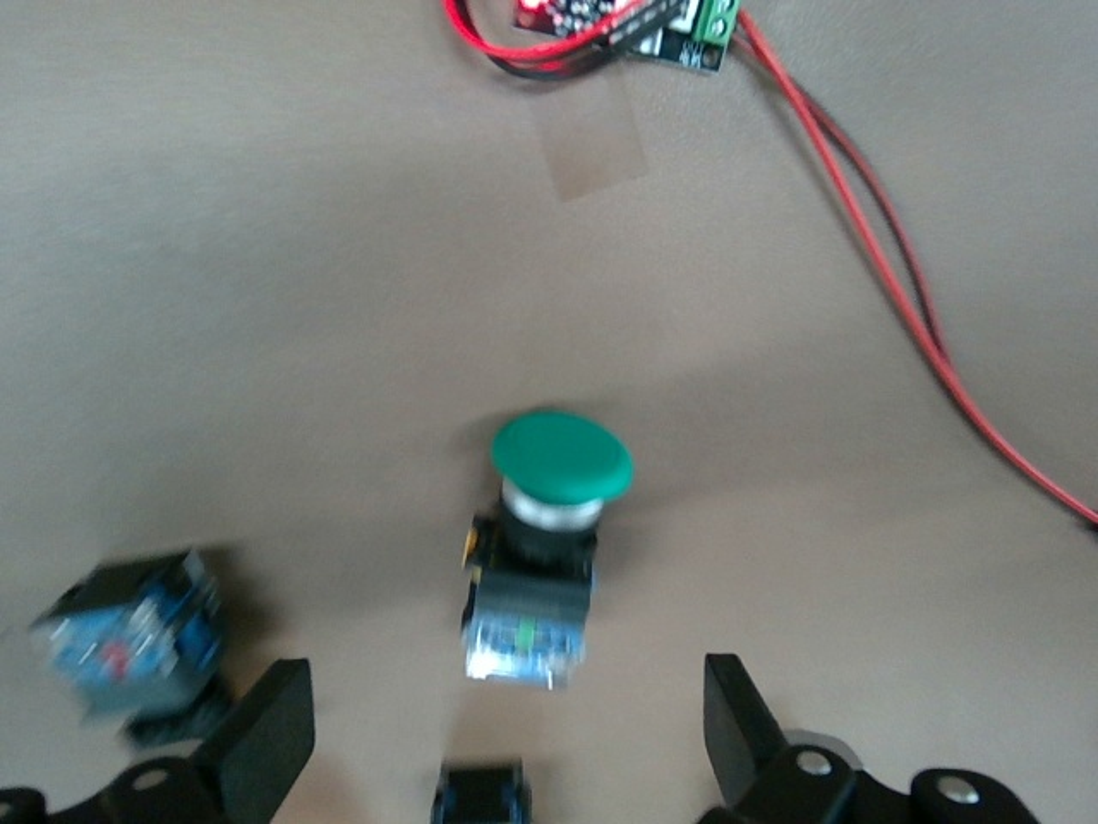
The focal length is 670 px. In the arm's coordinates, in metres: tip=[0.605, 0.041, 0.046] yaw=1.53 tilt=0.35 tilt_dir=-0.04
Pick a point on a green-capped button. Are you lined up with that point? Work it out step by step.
Green-capped button: at (558, 455)
Going straight down, the gripper lands at: (517, 601)
Offset right in the image ≈ 0.012 m
Offset up in the image ≈ 0.040 m
Image right, in the arm's axes = (cos(yaw), sin(yaw)) = (cos(1.53), sin(1.53)) = (0.041, 0.999)
Image up, in the arm's axes = (-sin(yaw), cos(yaw)) = (-0.999, 0.041)
Move = offset right * image right + offset up * image up = 0.012 * (0.041, 0.999) + 0.040 * (-0.999, 0.041) = (-0.039, 0.014) m
Target = tip + move = (0.605, 0.041) + (-0.039, 0.014) = (0.566, 0.055) m
Distance to move = sqrt((-0.039)^2 + 0.014^2) = 0.041 m
Lined up (within 0.02 m)? 0.041 >= 0.02, so no
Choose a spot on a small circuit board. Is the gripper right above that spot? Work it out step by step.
Small circuit board: at (692, 38)
Going straight down, the gripper lands at: (517, 601)
Offset right in the image ≈ 0.045 m
Offset up in the image ≈ 0.140 m
Image right, in the arm's axes = (cos(yaw), sin(yaw)) = (cos(1.53), sin(1.53)) = (0.041, 0.999)
Image up, in the arm's axes = (-sin(yaw), cos(yaw)) = (-0.999, 0.041)
Move = offset right * image right + offset up * image up = 0.045 * (0.041, 0.999) + 0.140 * (-0.999, 0.041) = (-0.138, 0.051) m
Target = tip + move = (0.605, 0.041) + (-0.138, 0.051) = (0.467, 0.092) m
Distance to move = sqrt((-0.138)^2 + 0.051^2) = 0.147 m
Lined up (within 0.02 m)? 0.147 >= 0.02, so no
